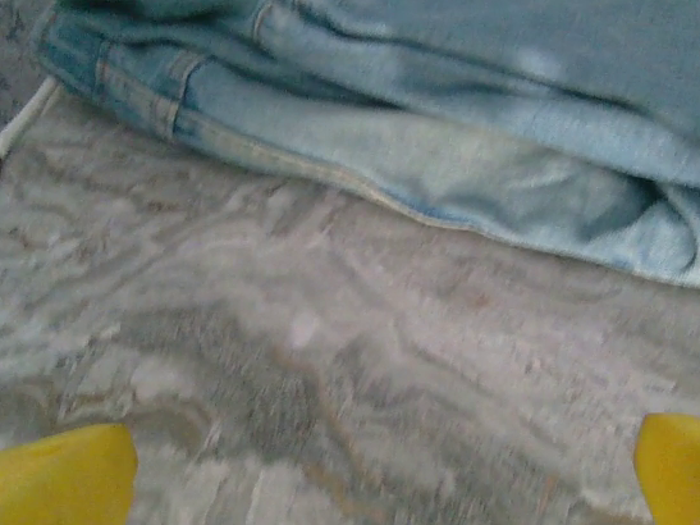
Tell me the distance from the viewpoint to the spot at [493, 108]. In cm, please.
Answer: Around 19.5 cm.
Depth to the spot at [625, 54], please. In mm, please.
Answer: Roughly 226 mm.
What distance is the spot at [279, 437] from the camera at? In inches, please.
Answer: Depth: 6.3 in.
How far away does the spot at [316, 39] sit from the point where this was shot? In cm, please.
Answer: That's 20.9 cm.
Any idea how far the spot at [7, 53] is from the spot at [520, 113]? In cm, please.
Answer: Looks like 33.0 cm.
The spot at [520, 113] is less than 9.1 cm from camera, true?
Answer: no
